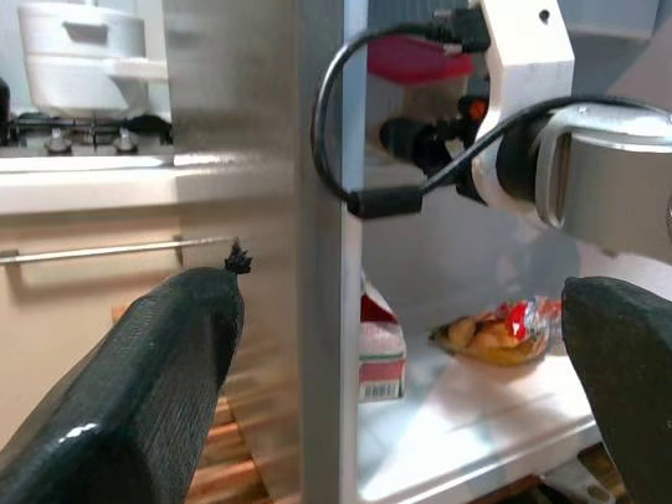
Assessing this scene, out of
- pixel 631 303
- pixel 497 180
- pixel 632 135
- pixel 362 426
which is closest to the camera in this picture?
pixel 631 303

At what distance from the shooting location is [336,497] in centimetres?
29.6

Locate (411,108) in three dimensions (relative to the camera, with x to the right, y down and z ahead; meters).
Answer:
(0.057, -0.107, 0.370)

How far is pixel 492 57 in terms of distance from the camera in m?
0.24

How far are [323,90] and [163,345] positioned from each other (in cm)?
15.9

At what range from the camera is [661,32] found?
42.2 cm

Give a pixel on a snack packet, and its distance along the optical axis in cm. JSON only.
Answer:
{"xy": [501, 330], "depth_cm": 41.7}

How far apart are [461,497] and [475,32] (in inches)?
11.57

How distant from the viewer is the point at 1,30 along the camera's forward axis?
3.102 feet

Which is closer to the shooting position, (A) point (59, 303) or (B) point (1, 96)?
(A) point (59, 303)

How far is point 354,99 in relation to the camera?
0.710ft

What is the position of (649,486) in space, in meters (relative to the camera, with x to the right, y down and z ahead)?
(0.047, 0.036, 0.074)

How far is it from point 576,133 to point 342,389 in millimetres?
174

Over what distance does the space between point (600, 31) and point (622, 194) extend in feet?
0.95

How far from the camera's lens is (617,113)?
0.21 meters

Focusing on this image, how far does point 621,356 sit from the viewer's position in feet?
0.26

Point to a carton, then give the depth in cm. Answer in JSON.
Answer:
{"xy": [380, 348], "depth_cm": 38.3}

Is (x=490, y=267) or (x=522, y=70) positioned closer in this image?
(x=522, y=70)

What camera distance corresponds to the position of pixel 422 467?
0.34 m
